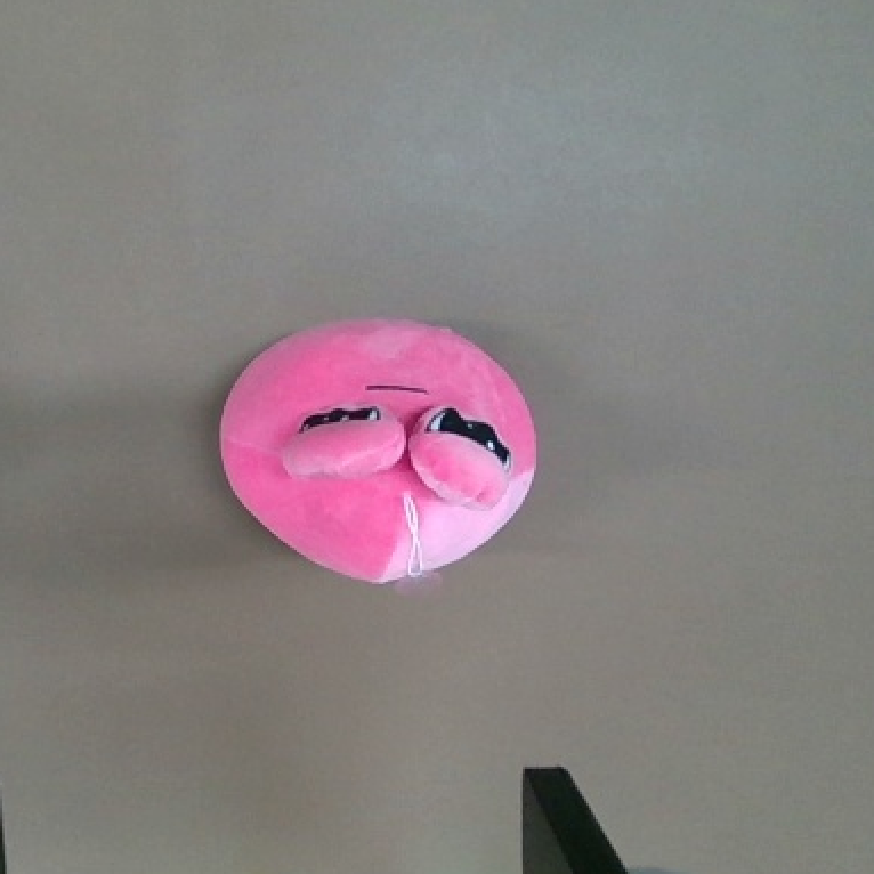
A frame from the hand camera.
1. What would you say the width of the toy at 377,443 is?
~168 millimetres.
